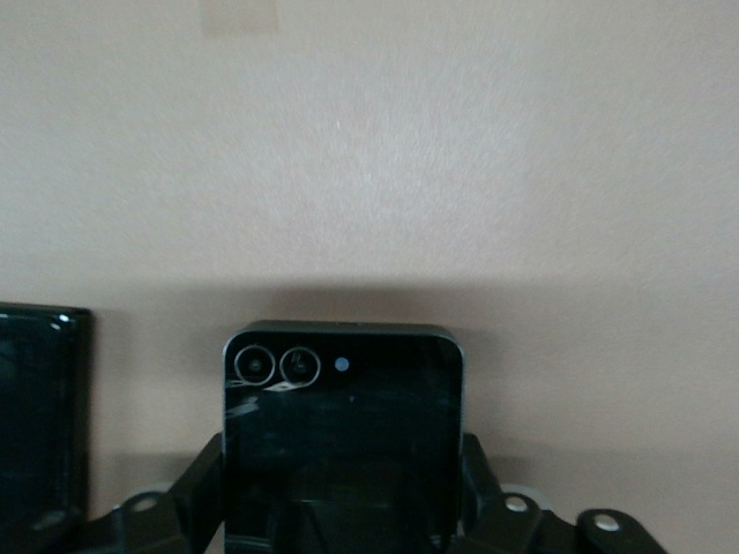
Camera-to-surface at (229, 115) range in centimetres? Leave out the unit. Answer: 13.8
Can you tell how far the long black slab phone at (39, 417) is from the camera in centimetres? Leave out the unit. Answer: 13.5
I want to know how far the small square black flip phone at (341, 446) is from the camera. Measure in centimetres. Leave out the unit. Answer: 13.1
